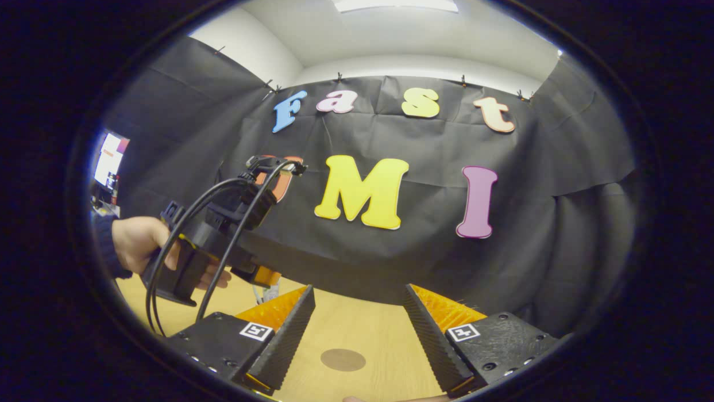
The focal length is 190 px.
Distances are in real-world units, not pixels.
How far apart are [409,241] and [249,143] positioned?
3.731 feet

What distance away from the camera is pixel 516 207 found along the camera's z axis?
525 millimetres

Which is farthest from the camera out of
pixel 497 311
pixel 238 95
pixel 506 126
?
pixel 238 95

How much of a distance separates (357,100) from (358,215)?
0.729 m

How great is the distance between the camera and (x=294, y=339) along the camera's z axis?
0.253 feet

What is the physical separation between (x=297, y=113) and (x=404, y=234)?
100.9cm

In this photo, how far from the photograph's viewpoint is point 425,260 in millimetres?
616

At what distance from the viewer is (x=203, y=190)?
877 mm

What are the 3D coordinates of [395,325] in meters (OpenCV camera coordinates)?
(0.118, 0.445, 0.448)

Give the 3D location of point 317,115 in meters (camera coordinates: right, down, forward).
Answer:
(-0.229, -0.563, 0.951)

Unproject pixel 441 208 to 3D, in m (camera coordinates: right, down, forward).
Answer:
(0.309, 0.030, 0.627)

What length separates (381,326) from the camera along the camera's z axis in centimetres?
44.1

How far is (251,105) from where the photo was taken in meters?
1.070

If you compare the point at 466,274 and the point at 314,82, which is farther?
the point at 314,82

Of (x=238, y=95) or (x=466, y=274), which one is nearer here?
(x=466, y=274)

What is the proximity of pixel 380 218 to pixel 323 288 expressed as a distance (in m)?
0.417

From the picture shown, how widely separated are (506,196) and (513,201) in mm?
39

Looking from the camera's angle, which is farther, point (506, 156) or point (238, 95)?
point (238, 95)

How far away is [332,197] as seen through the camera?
2.555 feet

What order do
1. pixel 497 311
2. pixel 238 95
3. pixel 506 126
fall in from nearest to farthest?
1. pixel 497 311
2. pixel 506 126
3. pixel 238 95

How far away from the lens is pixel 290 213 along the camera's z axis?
0.801 metres

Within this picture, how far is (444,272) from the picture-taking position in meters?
0.590

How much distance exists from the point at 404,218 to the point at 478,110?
736 mm
